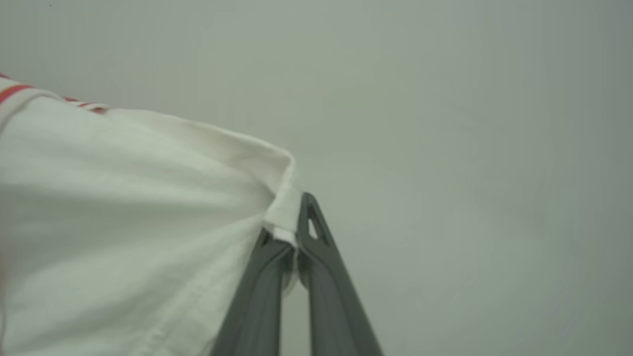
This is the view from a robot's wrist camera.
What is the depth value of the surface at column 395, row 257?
Looks like 45.1 centimeters.
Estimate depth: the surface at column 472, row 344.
49.5 centimeters, roughly.
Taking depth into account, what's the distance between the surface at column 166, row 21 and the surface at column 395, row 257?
45.1 centimeters
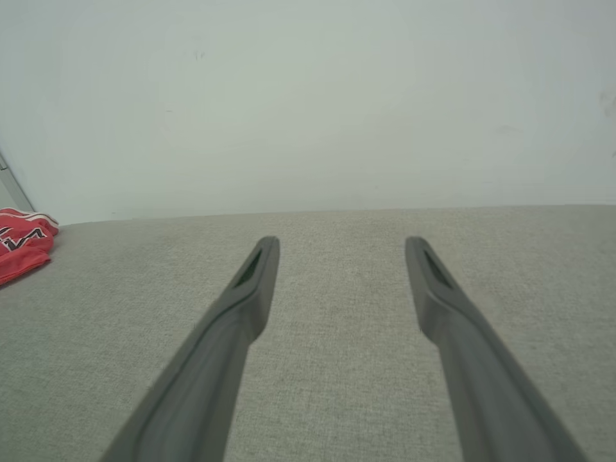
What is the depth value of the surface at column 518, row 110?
Looks like 49.5 centimeters.
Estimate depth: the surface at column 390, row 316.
25.8 centimeters, roughly.
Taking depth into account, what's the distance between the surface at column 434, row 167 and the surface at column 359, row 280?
37.0 centimeters
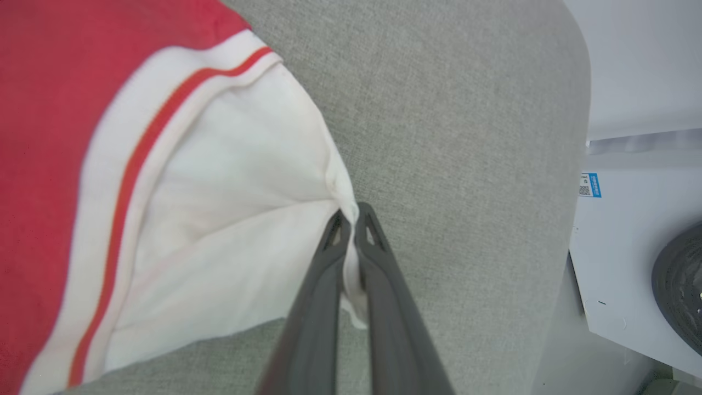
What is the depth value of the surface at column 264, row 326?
Looks like 12.0 centimeters.
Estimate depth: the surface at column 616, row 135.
69.9 centimeters, roughly.
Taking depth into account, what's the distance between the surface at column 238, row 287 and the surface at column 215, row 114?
7.1 centimeters
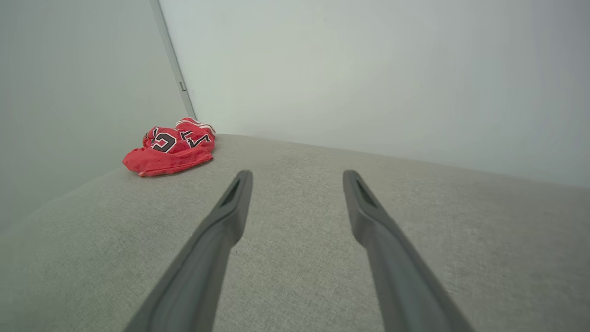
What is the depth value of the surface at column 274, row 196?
Looks like 32.8 centimeters.
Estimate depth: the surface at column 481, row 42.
40.8 centimeters, roughly.
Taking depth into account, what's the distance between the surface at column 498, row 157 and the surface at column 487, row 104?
12.0 centimeters
